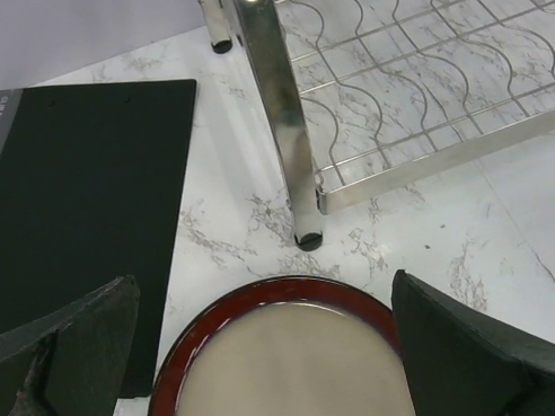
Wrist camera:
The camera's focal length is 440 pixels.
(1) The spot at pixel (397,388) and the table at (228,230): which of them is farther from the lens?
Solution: The table at (228,230) is deeper.
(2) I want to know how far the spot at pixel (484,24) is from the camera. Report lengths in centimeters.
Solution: Close to 46.3 centimeters.
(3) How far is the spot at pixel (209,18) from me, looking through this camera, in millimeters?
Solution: 491 millimeters from the camera.
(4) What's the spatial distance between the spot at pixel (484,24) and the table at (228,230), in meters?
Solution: I'd say 0.338 meters.
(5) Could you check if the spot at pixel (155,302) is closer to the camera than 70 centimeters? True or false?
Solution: True.
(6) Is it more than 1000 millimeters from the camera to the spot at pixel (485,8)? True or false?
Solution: False.
